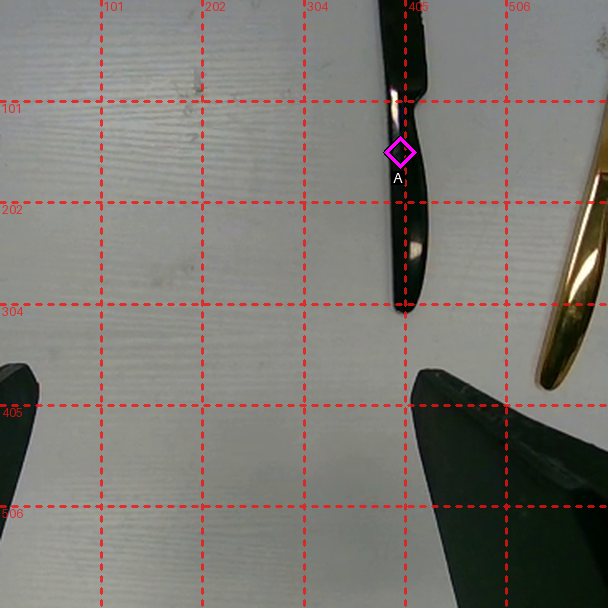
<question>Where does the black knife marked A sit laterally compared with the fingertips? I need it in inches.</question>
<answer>Right: 3.0 inches.</answer>
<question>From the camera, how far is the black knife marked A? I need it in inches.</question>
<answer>11.7 inches.</answer>
